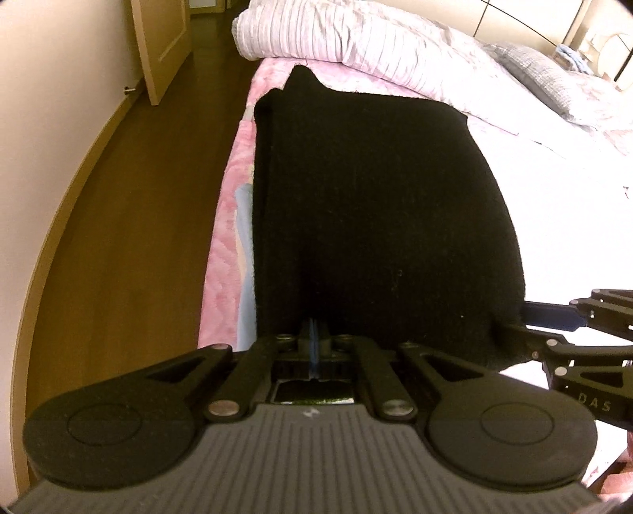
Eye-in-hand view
Estimate how far from the lens the folded black garment at (376, 206) is. No need to be exact.
=> Looks like 18 centimetres.
Which object, pixel (527, 276) or pixel (435, 122), has more distance to the camera?
=> Pixel (527, 276) is more distant.
At what distance from the camera does pixel (116, 333) appear? No need to be exact.
=> 77 centimetres.
